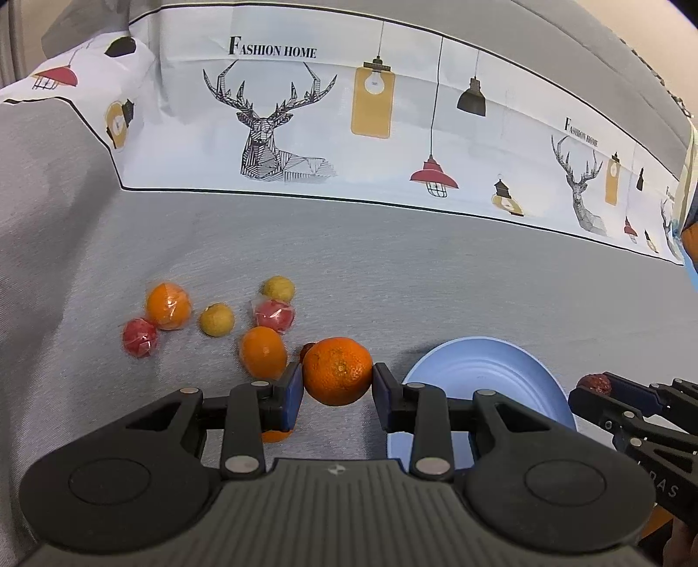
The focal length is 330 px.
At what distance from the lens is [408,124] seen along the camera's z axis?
0.44 metres

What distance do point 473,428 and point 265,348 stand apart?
0.570ft

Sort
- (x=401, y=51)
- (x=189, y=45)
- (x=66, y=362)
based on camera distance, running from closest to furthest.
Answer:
1. (x=66, y=362)
2. (x=189, y=45)
3. (x=401, y=51)

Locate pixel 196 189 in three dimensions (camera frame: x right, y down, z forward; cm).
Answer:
(-17.4, -12.4, 35.3)

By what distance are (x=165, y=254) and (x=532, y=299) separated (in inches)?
16.82

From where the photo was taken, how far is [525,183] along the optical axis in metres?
0.50

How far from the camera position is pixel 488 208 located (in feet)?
1.50

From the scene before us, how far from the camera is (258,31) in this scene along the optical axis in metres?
0.34

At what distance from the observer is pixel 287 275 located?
31.0 cm

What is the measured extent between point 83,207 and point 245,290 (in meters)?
0.19

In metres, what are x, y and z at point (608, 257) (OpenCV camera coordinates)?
(0.536, -0.066, 0.481)

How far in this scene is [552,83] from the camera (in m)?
0.42

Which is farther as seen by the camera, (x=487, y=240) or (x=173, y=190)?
(x=487, y=240)

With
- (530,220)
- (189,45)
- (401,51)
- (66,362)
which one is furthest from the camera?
(530,220)

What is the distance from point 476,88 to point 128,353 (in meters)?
0.59

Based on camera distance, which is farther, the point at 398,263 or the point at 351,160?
the point at 351,160

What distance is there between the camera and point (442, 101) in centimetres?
43.1

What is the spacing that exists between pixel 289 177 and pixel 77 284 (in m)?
0.28

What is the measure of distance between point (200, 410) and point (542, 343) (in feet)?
1.19

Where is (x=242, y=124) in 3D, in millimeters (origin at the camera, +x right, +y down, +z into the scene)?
(-138, -236, 402)

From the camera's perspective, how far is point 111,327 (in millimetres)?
233

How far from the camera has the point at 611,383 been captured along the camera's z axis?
0.16 m

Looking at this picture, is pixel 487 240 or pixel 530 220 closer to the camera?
pixel 487 240
